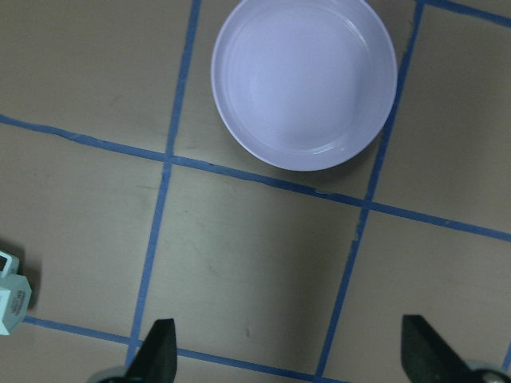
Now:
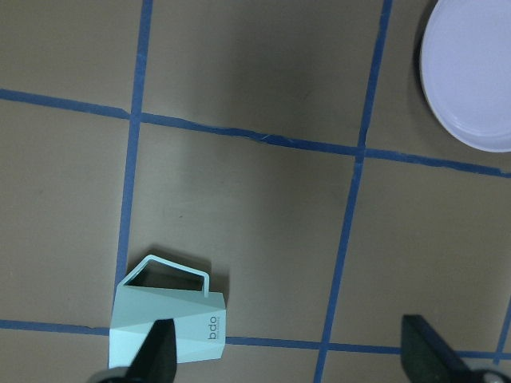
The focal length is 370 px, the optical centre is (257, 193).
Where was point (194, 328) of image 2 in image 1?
out of view
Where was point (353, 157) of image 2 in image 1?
[161, 163]
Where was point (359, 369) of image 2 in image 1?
hidden
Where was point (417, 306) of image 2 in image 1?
[228, 315]
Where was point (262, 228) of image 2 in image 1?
[72, 220]
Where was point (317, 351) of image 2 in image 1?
[126, 345]
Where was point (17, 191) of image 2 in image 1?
out of view
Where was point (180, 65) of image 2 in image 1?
out of view
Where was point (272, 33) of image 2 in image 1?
[82, 42]
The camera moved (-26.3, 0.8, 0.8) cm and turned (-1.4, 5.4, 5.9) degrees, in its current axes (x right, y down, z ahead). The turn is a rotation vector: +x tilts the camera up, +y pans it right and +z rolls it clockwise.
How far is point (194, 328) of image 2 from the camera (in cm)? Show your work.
In image 1: out of view, so can't triangulate
Estimated depth ≈ 35.5 cm
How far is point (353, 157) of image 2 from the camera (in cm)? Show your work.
In image 1: (161, 163)
Lens distortion: small
Without the rotation = (161, 163) rotated by (1.4, -5.4, -5.9) degrees = (119, 165)
Parallax in x = 119 - 353 = -234 px
Pixels from centre = 119 - 257 = -138 px
Depth = (focal length * move right - pixels from centre * move ahead) / parallax = (370 * (-26.3) - (-138) * 0.8) / (-234) = (-9731 - (-110.4)) / (-234) = -9620.6 / (-234) = 41.1 cm
